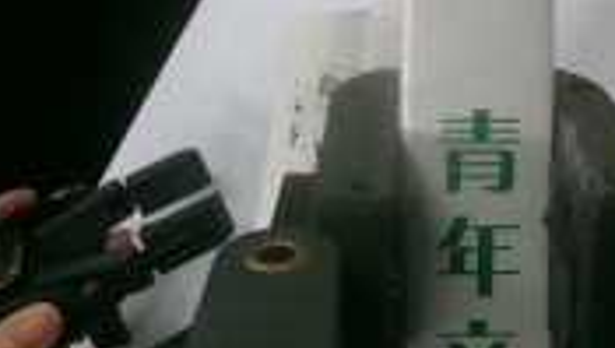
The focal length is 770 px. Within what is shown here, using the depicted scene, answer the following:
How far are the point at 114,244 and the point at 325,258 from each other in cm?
33.8

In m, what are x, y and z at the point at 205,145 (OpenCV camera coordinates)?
(-0.057, -0.017, 0.449)

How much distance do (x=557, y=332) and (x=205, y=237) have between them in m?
0.285

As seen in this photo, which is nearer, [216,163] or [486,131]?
[486,131]

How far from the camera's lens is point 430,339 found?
9.1 cm

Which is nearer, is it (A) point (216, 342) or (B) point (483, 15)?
(A) point (216, 342)

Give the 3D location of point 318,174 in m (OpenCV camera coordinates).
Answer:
(0.001, 0.000, 0.081)

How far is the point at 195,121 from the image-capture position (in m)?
0.468

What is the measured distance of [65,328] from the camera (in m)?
0.345

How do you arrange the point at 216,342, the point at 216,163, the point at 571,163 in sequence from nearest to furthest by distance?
1. the point at 216,342
2. the point at 571,163
3. the point at 216,163

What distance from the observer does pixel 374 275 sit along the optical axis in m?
0.079

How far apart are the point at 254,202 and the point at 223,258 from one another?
12.73 inches

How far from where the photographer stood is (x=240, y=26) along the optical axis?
47.1cm

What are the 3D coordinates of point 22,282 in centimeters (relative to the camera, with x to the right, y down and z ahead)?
(-12.0, 4.5, 35.0)

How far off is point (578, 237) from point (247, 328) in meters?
0.038

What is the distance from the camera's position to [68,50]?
1.260 meters

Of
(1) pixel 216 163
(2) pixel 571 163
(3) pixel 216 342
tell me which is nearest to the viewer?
(3) pixel 216 342

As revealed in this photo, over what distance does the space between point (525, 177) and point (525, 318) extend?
0.053 ft

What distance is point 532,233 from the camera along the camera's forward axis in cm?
8.8

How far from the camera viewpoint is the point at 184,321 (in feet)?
1.338

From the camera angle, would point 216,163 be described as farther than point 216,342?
Yes

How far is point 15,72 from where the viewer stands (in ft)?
4.025
